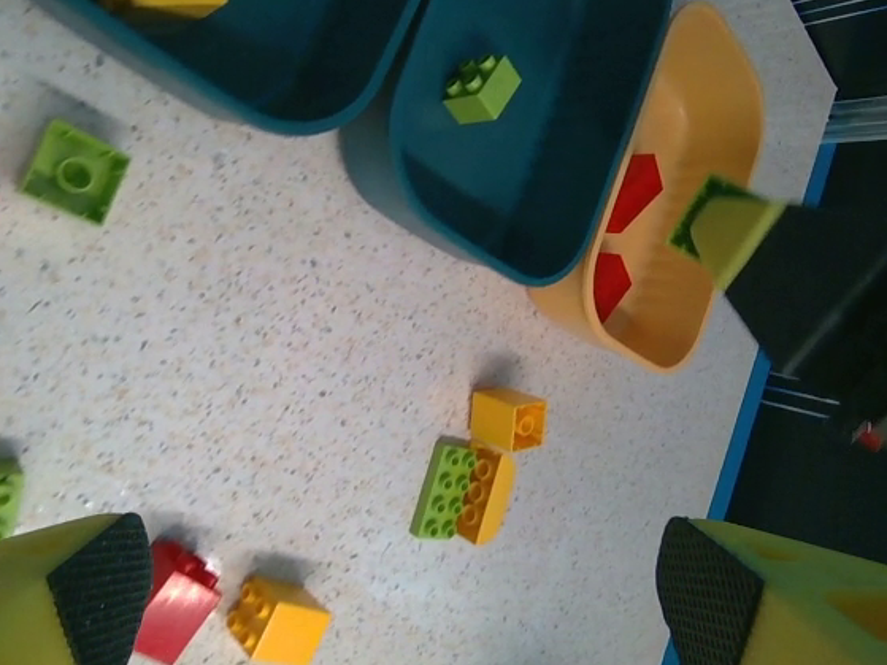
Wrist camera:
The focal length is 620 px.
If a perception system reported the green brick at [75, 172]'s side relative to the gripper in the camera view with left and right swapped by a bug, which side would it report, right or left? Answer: right
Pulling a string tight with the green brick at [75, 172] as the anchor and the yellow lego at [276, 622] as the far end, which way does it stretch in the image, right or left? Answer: right
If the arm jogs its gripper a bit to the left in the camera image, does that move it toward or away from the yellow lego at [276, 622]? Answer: toward
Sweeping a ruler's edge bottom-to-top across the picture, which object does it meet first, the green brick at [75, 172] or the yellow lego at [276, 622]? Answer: the yellow lego
